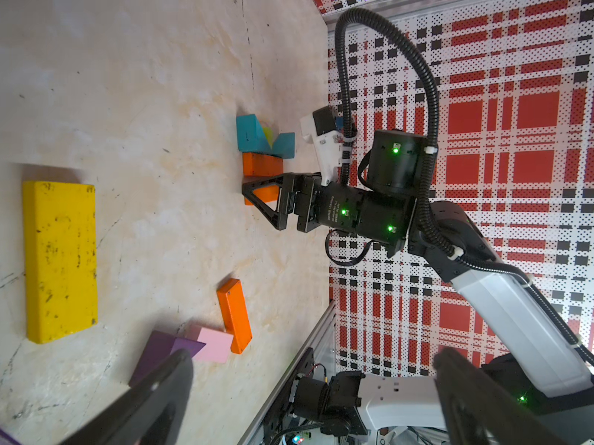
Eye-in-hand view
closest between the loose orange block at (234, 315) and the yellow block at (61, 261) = yellow block
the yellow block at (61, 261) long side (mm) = 88
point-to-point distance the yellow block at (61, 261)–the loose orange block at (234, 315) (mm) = 185
